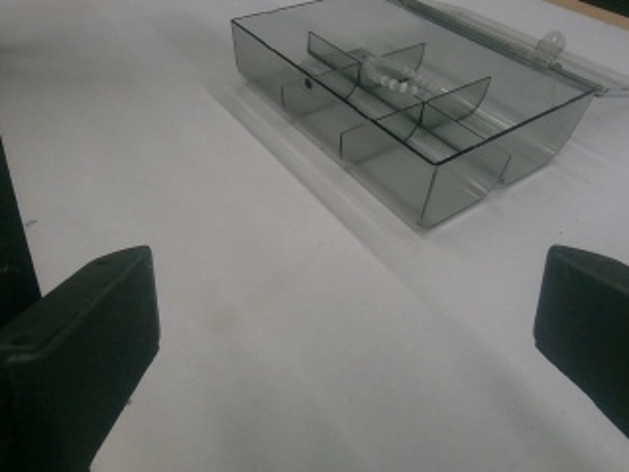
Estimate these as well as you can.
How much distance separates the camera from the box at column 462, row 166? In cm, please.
approx. 19.1 cm
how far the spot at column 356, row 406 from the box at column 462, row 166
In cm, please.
approx. 11.1 cm
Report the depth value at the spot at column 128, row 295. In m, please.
approx. 0.080 m
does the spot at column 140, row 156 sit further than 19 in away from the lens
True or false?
false
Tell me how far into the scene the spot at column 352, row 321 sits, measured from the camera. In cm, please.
approx. 17.7 cm
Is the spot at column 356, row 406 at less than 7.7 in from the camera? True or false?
true
